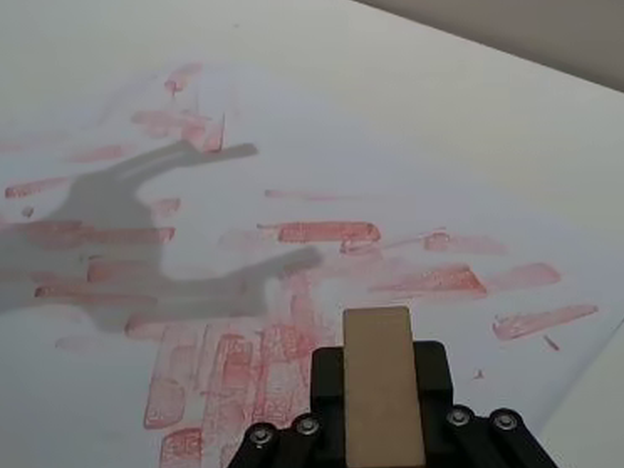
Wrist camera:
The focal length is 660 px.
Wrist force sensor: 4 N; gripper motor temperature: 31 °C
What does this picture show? A black robot gripper holds a tan block over a white sheet covered in reddish marks, with a shadow falling across it.
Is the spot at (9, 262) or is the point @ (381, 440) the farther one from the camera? The spot at (9, 262).
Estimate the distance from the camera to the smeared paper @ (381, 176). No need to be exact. 32 cm.
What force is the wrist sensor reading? 4 N
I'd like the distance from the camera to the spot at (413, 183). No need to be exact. 31 cm.
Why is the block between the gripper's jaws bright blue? It isn't blue; the block is tan.
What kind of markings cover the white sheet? Reddish smears and streaks
